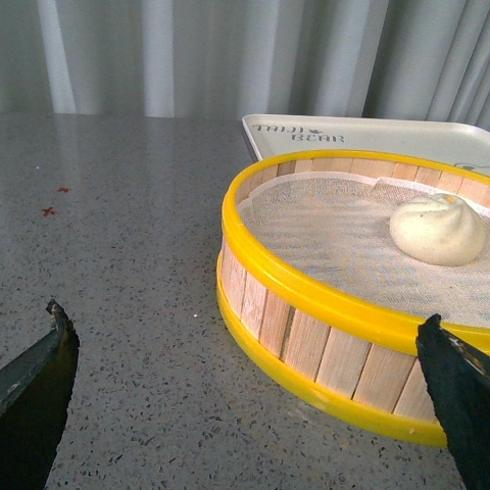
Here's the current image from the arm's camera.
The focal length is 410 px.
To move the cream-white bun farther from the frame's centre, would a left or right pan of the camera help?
left
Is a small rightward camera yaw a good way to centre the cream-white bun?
yes
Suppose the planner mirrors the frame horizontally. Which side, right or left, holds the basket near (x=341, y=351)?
left
